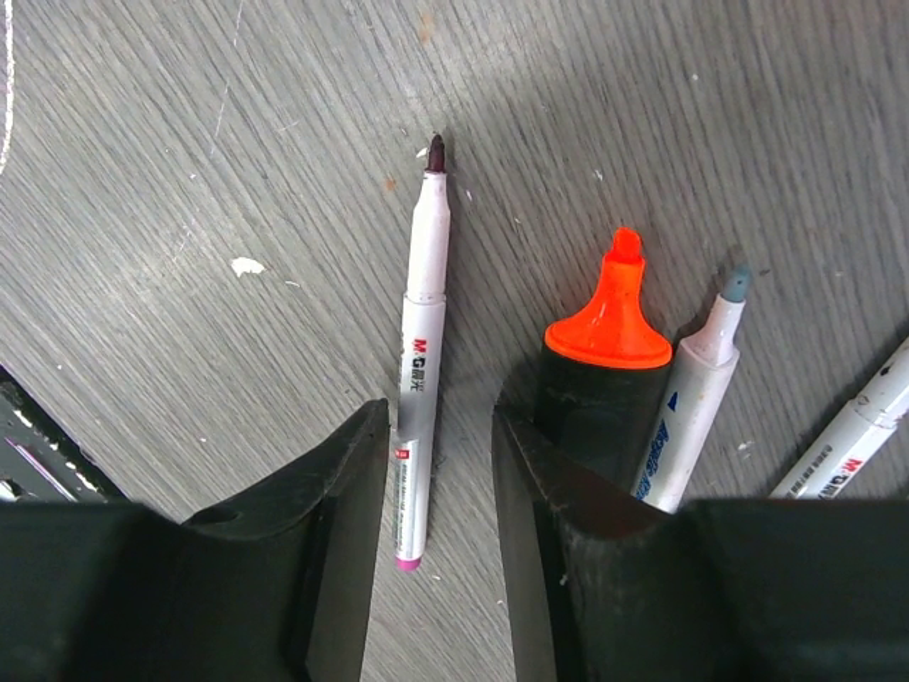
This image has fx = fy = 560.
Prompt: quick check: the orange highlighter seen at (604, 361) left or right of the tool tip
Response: Right.

